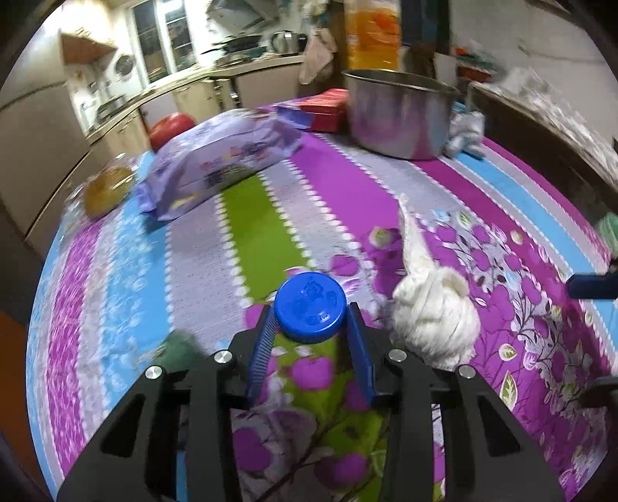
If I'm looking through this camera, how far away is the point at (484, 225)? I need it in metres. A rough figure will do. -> It's 0.17 metres away.
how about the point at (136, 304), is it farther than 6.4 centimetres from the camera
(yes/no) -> Yes.
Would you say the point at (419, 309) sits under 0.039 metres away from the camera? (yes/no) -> No.
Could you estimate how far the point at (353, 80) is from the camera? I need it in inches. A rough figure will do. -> 8 inches, roughly.
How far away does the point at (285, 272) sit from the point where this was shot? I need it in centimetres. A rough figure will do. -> It's about 15 centimetres away.
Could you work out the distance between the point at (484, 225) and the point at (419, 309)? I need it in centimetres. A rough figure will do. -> Looks like 14 centimetres.
